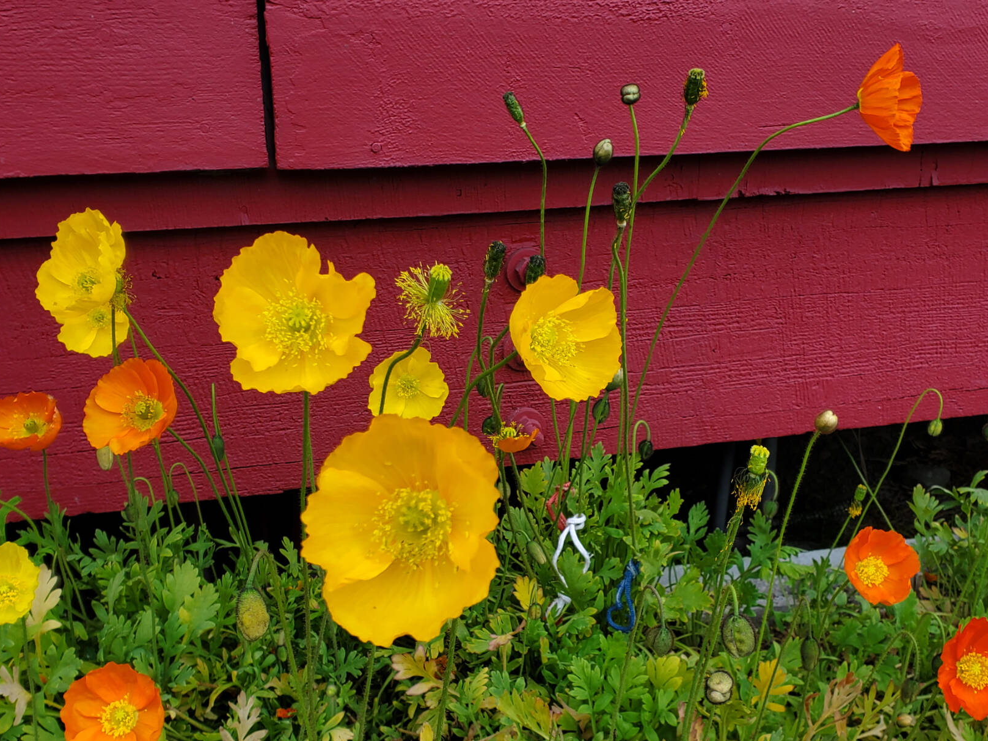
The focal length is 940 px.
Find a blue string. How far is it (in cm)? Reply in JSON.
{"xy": [625, 598], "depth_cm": 52.5}
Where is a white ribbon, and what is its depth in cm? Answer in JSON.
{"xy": [559, 549], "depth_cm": 51.3}
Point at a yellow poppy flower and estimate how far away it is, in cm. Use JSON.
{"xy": [402, 527], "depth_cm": 33.9}
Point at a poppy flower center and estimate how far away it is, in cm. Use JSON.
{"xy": [413, 526], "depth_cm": 33.9}
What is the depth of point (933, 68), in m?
0.670
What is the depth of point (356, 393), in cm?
66.5
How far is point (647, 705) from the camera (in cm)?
48.3
